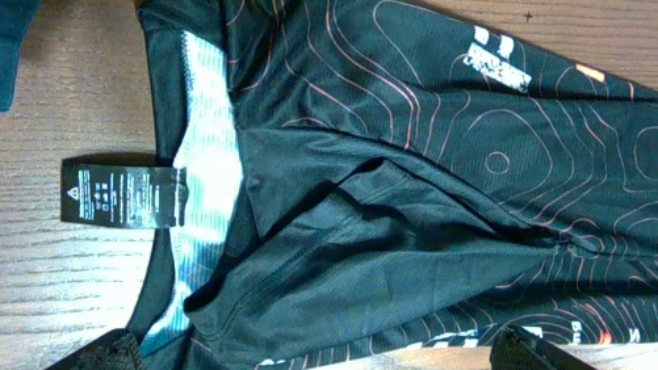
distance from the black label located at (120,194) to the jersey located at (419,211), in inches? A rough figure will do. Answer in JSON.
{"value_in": 6}

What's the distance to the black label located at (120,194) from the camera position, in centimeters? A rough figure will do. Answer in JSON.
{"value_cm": 20}

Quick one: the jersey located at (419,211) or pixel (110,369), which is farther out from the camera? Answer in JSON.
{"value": "jersey located at (419,211)"}

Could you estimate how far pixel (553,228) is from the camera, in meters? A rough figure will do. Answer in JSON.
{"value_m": 0.28}

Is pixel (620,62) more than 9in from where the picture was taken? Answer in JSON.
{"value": true}

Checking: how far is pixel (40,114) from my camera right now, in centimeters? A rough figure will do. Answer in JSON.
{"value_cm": 19}

